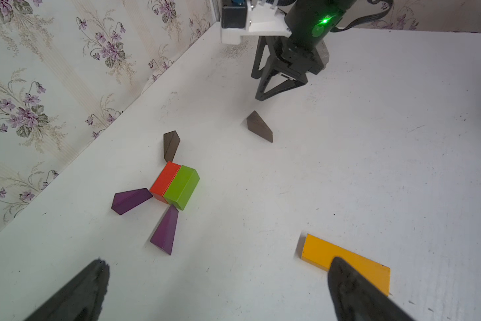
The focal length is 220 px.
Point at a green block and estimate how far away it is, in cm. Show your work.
Location: (183, 185)
Opposite edges: (172, 203), (193, 169)
Apparent size = sqrt((193 - 172)**2 + (203 - 169)**2) = 40 px
Physical size ~ 6.2 cm
Depth = focal length * physical size / apparent size = 220 * 6.2 / 40 = 34.1 cm
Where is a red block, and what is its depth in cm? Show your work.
Location: (158, 189)
Opposite edges: (158, 199), (170, 161)
Apparent size = sqrt((170 - 158)**2 + (199 - 161)**2) = 40 px
Physical size ~ 6.4 cm
Depth = focal length * physical size / apparent size = 220 * 6.4 / 40 = 35.2 cm
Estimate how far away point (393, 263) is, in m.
0.263
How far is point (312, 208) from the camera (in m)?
0.323
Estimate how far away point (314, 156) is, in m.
0.373
